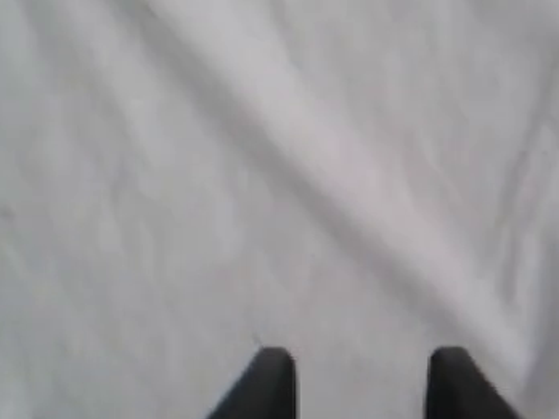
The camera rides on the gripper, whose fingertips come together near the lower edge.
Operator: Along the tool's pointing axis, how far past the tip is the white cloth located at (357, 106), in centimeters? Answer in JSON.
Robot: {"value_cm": 14.0}
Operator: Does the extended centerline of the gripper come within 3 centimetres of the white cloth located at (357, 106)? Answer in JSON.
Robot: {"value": true}
